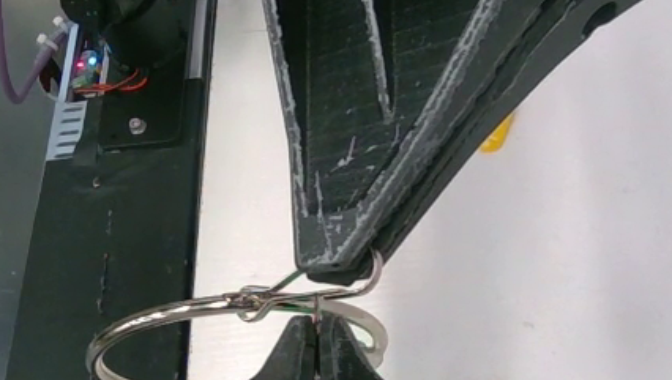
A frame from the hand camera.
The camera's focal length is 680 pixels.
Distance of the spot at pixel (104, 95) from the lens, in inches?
about 22.4 in
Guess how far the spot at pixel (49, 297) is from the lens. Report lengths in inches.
about 19.3 in
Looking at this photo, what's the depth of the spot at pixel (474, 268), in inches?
about 18.1 in
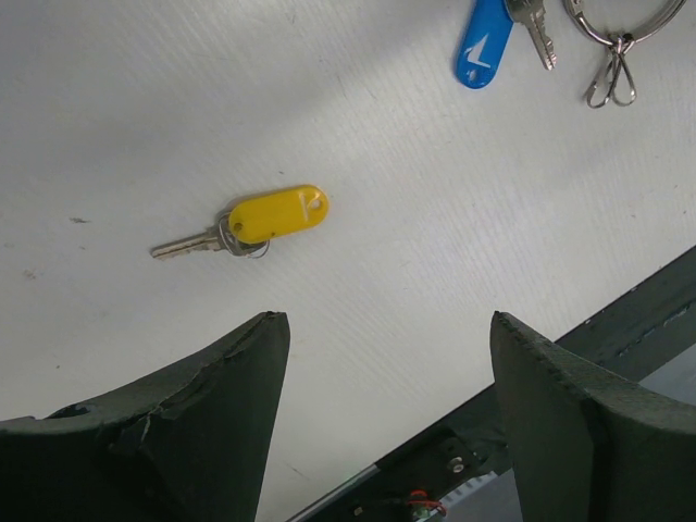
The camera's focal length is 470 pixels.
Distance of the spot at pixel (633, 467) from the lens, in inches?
about 2.3 in
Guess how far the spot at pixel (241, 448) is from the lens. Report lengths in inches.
about 4.3 in
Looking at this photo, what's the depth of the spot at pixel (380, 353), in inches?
about 12.2 in
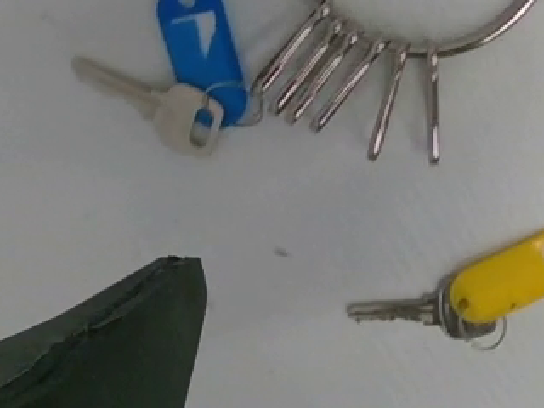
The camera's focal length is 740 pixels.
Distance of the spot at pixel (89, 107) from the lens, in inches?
about 10.6 in
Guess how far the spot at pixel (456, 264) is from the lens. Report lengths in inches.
about 10.2 in
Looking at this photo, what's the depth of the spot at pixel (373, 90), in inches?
about 9.5 in
